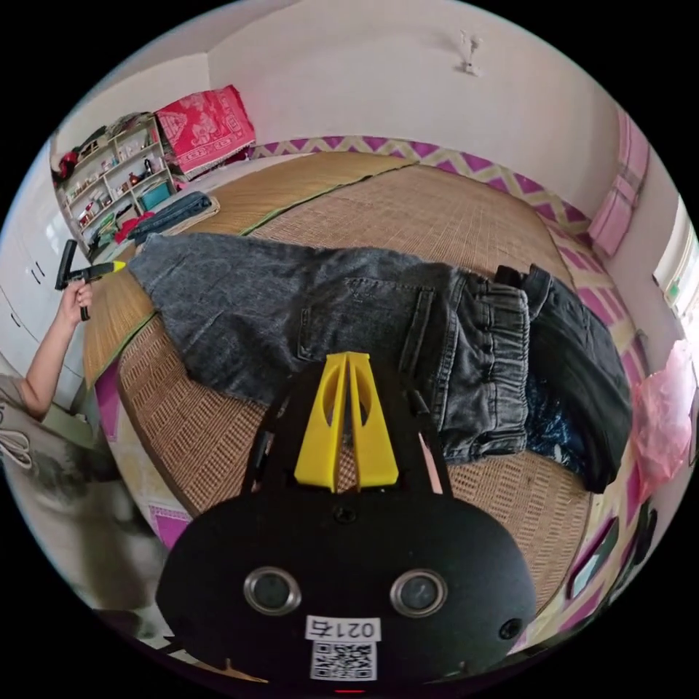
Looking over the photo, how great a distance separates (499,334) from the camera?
0.269 metres

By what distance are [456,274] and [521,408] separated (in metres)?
0.253

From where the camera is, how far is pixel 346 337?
33.9 centimetres

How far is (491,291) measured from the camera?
29.2 centimetres

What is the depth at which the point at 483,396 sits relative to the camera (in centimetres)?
24.7

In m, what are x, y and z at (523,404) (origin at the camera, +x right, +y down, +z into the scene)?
(0.249, 0.070, 0.237)

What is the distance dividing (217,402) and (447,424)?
1.181ft

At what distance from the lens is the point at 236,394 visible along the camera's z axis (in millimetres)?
307

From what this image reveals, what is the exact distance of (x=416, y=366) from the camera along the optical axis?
30.2cm

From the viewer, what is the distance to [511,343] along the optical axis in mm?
261

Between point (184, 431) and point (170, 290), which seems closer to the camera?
point (184, 431)

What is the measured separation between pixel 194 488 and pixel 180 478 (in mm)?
36

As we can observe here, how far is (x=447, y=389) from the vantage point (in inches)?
10.44

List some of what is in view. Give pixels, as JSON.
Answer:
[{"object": "grey jeans", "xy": [328, 306]}, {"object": "woven straw mat", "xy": [451, 204]}]

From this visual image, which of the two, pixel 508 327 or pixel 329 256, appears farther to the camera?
pixel 329 256

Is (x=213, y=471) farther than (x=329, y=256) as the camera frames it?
No

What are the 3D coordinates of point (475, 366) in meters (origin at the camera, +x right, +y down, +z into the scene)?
(0.178, 0.015, 0.268)

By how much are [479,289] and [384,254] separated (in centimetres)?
21.0
